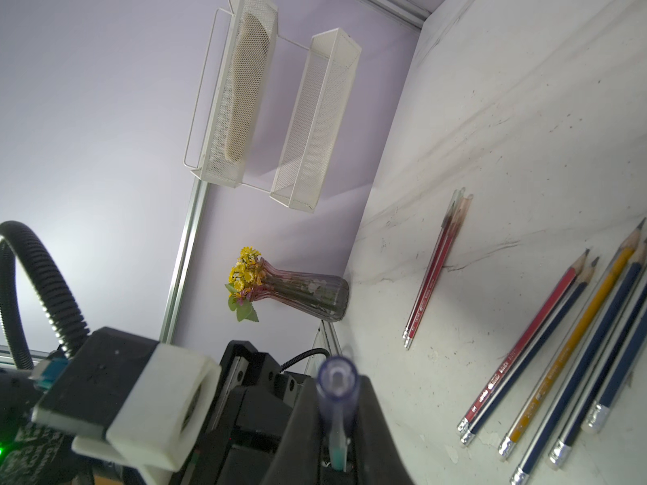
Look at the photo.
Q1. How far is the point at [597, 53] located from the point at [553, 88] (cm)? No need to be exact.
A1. about 4 centimeters

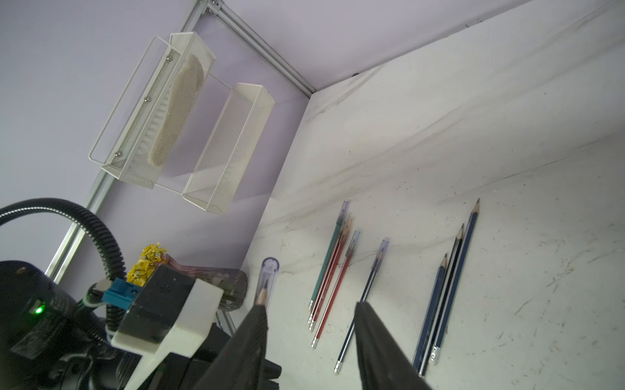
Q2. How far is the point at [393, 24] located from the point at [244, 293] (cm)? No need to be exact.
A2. about 71 centimeters

